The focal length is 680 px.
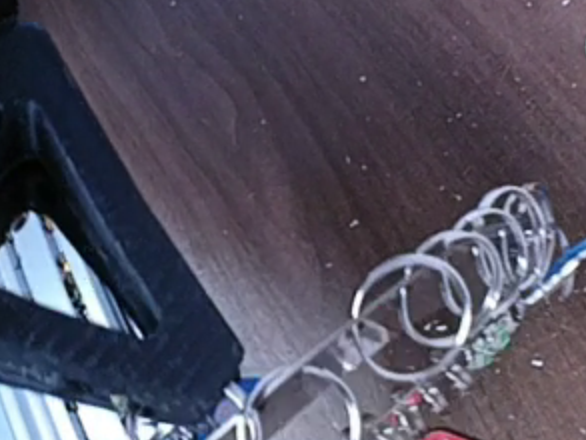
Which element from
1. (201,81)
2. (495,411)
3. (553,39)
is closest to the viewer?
(495,411)

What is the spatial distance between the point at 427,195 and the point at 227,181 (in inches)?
4.41

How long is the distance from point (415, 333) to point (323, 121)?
127mm

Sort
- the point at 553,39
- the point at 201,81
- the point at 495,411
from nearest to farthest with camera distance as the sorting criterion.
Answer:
the point at 495,411 → the point at 553,39 → the point at 201,81

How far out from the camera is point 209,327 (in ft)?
0.384

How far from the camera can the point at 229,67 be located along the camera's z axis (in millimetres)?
401

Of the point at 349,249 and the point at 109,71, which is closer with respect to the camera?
the point at 349,249

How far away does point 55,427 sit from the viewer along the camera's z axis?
363mm

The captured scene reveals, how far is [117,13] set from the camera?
1.443 ft

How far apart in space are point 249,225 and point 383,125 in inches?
3.56

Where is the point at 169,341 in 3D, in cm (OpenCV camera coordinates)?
(-2.1, 2.1, 11.3)

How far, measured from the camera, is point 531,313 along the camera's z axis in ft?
1.028

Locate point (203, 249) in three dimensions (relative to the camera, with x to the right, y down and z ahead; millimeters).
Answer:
(-50, 16, 372)

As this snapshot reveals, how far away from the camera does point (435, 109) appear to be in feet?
1.173

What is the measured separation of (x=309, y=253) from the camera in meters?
0.355

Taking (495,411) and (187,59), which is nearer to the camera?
(495,411)

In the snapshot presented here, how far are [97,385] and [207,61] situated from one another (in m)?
0.327

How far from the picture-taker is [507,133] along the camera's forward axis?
0.343 meters

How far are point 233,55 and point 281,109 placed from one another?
5.0 centimetres

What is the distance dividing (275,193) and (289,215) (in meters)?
0.015

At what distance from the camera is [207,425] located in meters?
0.129

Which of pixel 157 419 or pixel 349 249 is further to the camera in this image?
pixel 349 249

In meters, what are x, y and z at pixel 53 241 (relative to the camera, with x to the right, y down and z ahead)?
(-0.149, 0.013, 0.405)
